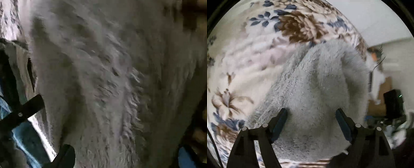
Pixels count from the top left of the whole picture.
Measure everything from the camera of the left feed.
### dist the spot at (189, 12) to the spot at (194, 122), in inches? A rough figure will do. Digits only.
5

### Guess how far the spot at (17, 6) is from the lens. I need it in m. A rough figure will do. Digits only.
0.56

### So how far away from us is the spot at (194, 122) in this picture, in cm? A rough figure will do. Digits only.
16

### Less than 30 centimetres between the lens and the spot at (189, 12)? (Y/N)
Y.

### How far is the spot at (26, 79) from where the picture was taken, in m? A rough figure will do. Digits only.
0.58

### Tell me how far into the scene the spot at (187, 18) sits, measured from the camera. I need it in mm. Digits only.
134

